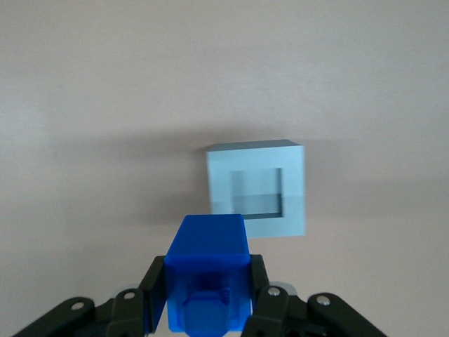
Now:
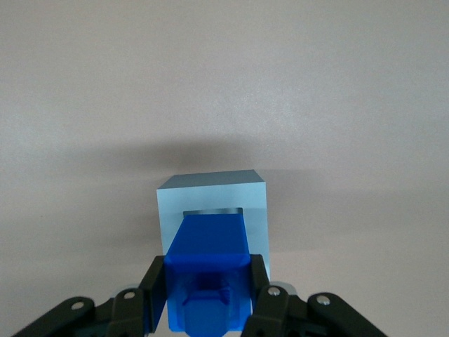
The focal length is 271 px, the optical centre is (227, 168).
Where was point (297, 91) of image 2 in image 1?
[328, 66]
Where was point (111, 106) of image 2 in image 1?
[158, 82]
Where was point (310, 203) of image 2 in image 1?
[338, 171]
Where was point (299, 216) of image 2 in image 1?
[327, 183]
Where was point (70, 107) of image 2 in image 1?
[121, 84]
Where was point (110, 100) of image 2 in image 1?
[156, 77]
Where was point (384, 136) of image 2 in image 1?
[410, 108]
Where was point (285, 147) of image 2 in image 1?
[316, 119]
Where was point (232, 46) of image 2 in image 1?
[268, 24]
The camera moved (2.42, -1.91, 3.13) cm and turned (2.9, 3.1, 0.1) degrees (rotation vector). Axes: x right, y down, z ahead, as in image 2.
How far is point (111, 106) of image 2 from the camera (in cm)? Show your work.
Match in image 1: (158, 82)
Lens distortion: small
With the camera's turn undone = (158, 82) rotated by (-2.9, -3.1, -0.1) degrees = (143, 96)
Parallax in x = 143 - 111 = 32 px
Pixels from centre = 143 - 227 = -84 px
Depth = (focal length · move right - pixels from centre · move ahead) / parallax = (271 · 2.42 - (-84) · 3.13) / 32 = (655.82 - (-262.92)) / 32 = 918.74 / 32 = 28.7 cm
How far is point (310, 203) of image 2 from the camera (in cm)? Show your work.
Match in image 1: (338, 171)
Lens distortion: small
With the camera's turn undone = (338, 171) rotated by (-2.9, -3.1, -0.1) degrees = (321, 184)
Parallax in y = 184 - 203 = -19 px
Pixels from centre = 184 - 168 = 16 px
Depth = (focal length · move down - pixels from centre · move ahead) / parallax = (271 · (-1.91) - 16 · 3.13) / (-19) = (-517.61 - 50.08) / (-19) = -567.69 / (-19) = 29.9 cm
